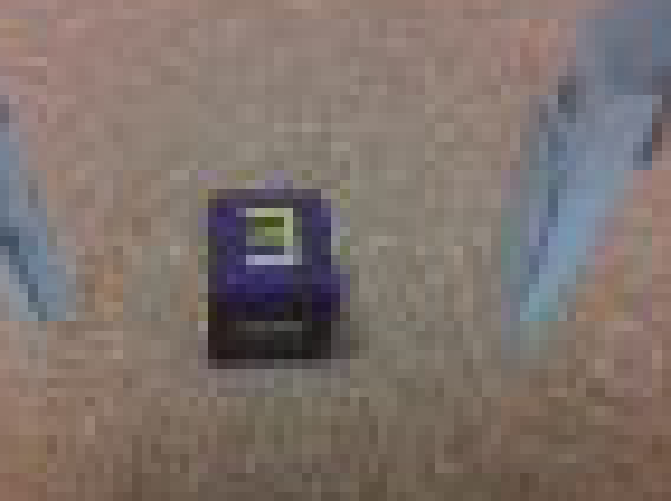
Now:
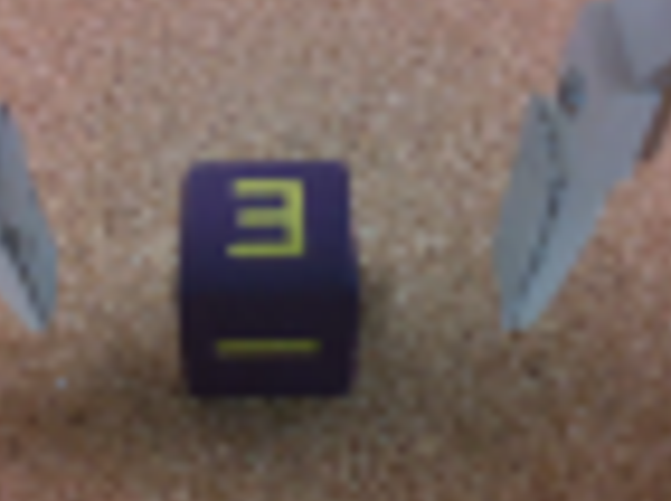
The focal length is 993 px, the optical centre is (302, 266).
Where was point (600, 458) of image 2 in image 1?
[504, 401]
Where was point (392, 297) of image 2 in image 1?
[355, 287]
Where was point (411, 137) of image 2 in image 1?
[363, 160]
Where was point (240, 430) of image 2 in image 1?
[251, 387]
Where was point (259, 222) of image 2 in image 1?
[264, 238]
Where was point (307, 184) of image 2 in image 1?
[298, 210]
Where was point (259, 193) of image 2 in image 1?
[263, 217]
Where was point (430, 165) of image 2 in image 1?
[379, 183]
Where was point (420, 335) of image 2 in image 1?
[376, 316]
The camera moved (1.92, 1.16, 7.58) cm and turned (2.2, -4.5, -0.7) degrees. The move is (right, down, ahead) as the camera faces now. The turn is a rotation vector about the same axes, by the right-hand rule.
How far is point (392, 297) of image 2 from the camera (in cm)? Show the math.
In image 1: (355, 287)
Lens distortion: small
With the camera's turn undone = (355, 287) rotated by (-2.2, 4.5, 0.7) degrees = (433, 327)
Disparity in x = 433 - 392 = 41 px
Pixels from centre = 433 - 302 = 131 px
Depth = (focal length * move right - pixels from centre * move ahead) / disparity = (993 * 1.92 - 131 * 7.58) / 41 = (1906.56 - 992.98) / 41 = 913.58 / 41 = 22.3 cm
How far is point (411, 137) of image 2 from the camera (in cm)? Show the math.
In image 1: (363, 160)
Lens distortion: small
With the camera's turn undone = (363, 160) rotated by (-2.2, 4.5, 0.7) degrees = (443, 199)
Disparity in y = 199 - 137 = 62 px
Pixels from centre = 199 - 266 = -67 px
Depth = (focal length * move down - pixels from centre * move ahead) / disparity = (993 * 1.16 - (-67) * 7.58) / 62 = (1151.88 - (-507.86)) / 62 = 1659.74 / 62 = 26.8 cm
